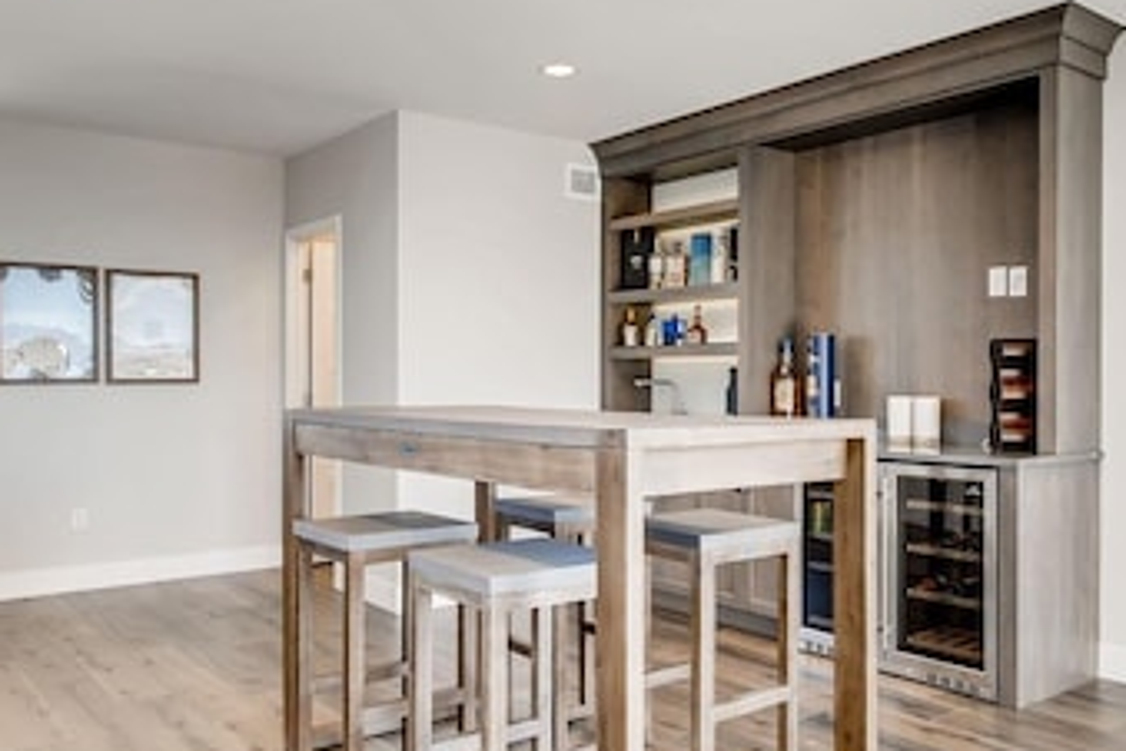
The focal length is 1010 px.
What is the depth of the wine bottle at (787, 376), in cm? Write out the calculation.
Edge pixels: (787, 334), (787, 418)
Physical span ≈ 39.3 cm
Apparent span = 418 - 334 = 84 px
Depth = focal length * physical span / apparent span = 1010 * 39.3 / 84 = 472.5 cm
